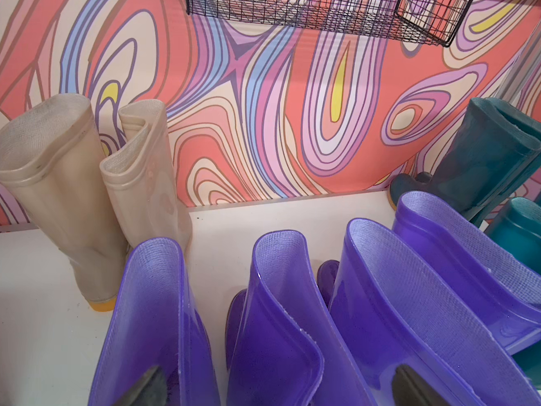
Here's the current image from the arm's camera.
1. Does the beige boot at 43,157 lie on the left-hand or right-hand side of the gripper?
left
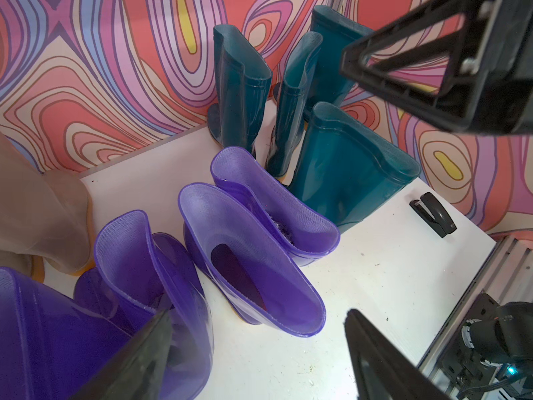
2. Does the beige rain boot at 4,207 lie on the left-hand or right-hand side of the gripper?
left
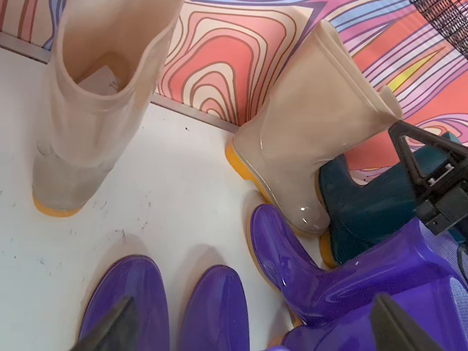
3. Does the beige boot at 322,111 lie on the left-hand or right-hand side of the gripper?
right
